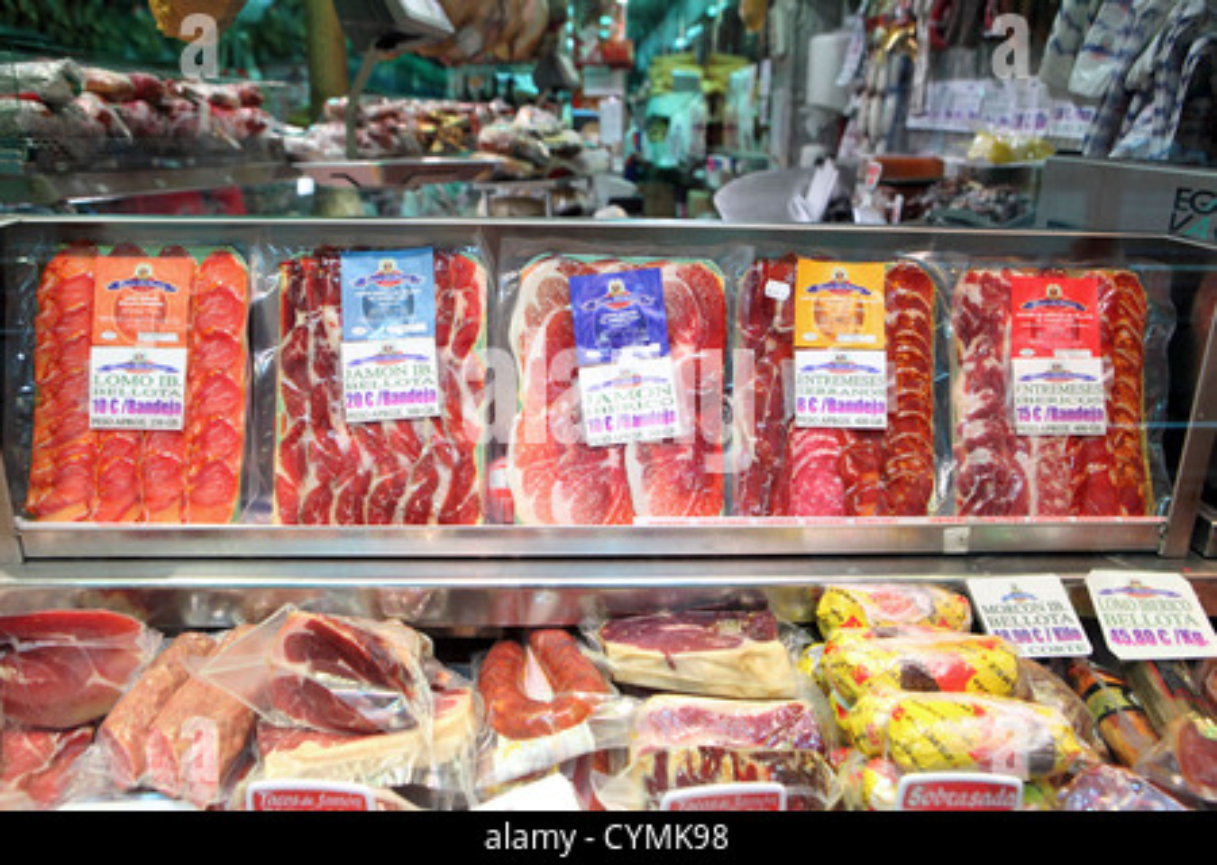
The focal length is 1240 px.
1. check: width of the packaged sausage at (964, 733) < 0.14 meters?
yep
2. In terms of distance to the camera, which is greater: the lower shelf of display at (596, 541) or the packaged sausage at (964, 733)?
the lower shelf of display
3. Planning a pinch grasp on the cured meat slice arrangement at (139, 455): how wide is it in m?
0.21 meters
